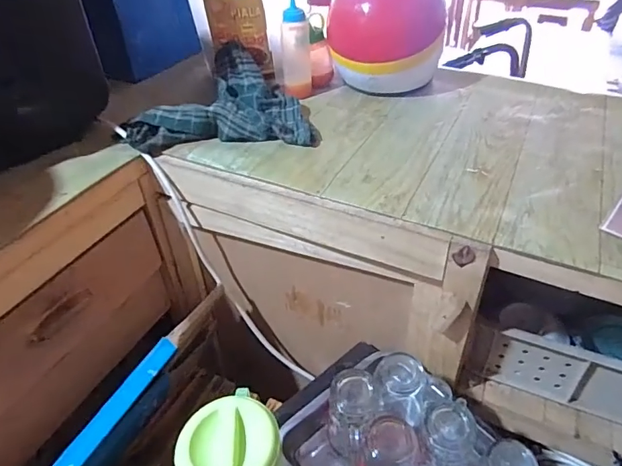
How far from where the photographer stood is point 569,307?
2.581ft

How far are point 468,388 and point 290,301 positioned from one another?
35.5 centimetres

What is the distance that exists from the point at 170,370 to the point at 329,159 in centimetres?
46.9

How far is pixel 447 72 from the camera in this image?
0.980 metres

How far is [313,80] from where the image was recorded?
970 mm

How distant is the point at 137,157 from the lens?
795mm

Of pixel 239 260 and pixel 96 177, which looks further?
pixel 239 260

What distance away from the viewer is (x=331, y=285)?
0.828 m

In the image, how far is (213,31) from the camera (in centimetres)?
92.3

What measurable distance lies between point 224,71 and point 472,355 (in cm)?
71.2

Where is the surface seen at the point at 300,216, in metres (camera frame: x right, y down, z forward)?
(-0.015, -0.025, 0.701)

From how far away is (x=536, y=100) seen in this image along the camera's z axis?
35.41 inches

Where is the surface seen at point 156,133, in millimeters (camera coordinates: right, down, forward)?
(-262, -170, 801)

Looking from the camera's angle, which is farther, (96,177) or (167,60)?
(167,60)

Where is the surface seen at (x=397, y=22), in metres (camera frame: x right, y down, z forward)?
(0.167, -0.405, 0.866)

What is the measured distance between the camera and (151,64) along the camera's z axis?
1161mm

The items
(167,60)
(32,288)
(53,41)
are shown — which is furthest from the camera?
(167,60)

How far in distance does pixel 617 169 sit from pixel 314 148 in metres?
0.485

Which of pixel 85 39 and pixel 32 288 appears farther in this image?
pixel 85 39

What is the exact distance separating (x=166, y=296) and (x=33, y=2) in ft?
1.836

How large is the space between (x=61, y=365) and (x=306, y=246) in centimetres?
43.9

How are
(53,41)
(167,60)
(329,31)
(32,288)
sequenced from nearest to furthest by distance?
(32,288) → (53,41) → (329,31) → (167,60)

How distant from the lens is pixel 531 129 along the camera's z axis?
81.5 centimetres
